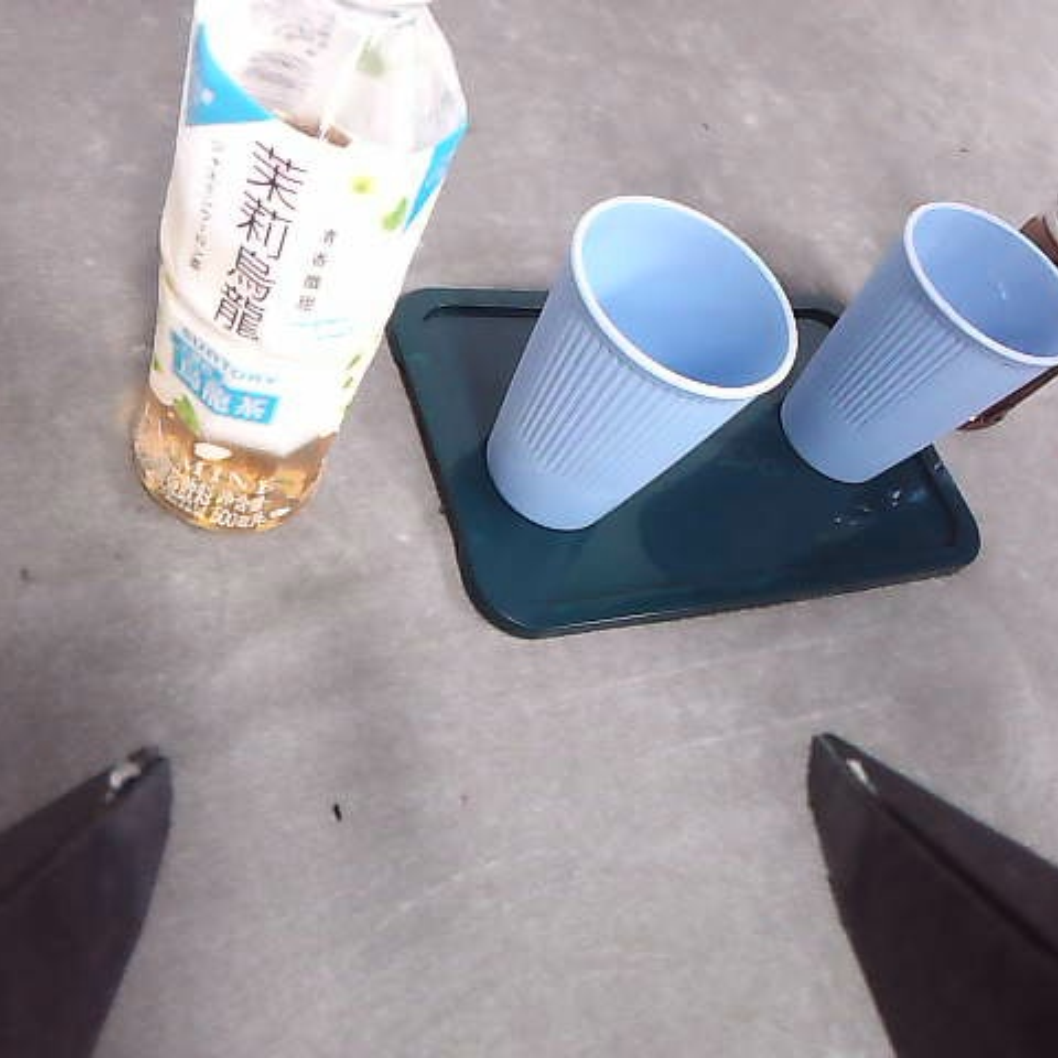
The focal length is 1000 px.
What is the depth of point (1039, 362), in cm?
38.4
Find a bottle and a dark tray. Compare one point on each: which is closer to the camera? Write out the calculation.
Bottle: at (322, 122), depth ≈ 21.7 cm
Dark tray: at (743, 527), depth ≈ 43.5 cm
Depths: 21.7 < 43.5
Answer: bottle
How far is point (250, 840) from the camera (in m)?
0.301
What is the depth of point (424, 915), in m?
0.309
